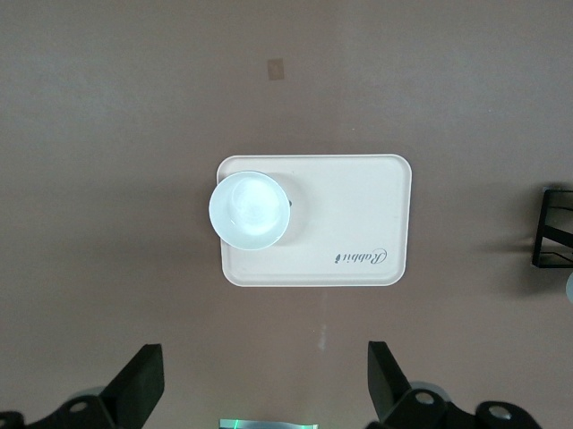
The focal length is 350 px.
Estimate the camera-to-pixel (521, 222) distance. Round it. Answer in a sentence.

Measured from the camera, pixel (521, 222) is 22 inches away.

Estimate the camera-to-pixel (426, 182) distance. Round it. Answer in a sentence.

Measured from the camera, pixel (426, 182) is 22 inches away.

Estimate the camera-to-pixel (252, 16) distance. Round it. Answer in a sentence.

Measured from the camera, pixel (252, 16) is 20 inches away.

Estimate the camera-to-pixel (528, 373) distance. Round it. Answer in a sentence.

Measured from the camera, pixel (528, 373) is 25 inches away.

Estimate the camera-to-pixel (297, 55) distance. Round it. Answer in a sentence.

Measured from the camera, pixel (297, 55) is 20 inches away.

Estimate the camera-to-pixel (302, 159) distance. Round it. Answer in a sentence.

Measured from the camera, pixel (302, 159) is 21 inches away.

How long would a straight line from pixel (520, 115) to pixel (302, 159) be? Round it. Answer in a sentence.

The distance of pixel (520, 115) from pixel (302, 159) is about 13 inches.

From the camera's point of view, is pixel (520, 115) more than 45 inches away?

no

